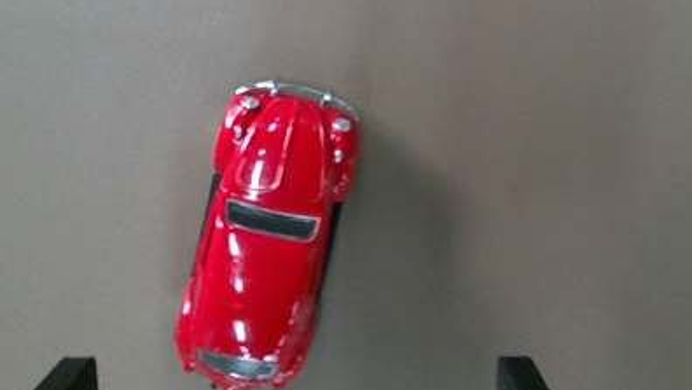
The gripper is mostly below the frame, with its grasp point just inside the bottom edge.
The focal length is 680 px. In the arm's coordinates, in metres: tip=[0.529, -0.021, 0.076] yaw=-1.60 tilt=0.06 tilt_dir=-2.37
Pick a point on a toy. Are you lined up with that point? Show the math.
Toy: pixel (269, 236)
Going straight down, the gripper lands at: (302, 284)
Offset right in the picture ≈ -0.009 m
Offset up in the picture ≈ 0.017 m
Picture right, in the arm's axes = (cos(yaw), sin(yaw)) = (cos(-1.60), sin(-1.60)) = (-0.029, -1.000)
Picture up, in the arm's axes = (-sin(yaw), cos(yaw)) = (1.000, -0.029)
Move = offset right × picture right + offset up × picture up = -0.009 × (-0.029, -1.000) + 0.017 × (1.000, -0.029) = (0.017, 0.009) m
Goal = tip + move = (0.529, -0.021) + (0.017, 0.009) = (0.546, -0.012) m
Distance to move = √(0.017² + 0.009²) = 0.019 m
Lined up (within 0.02 m)? 0.019 < 0.02, so yes
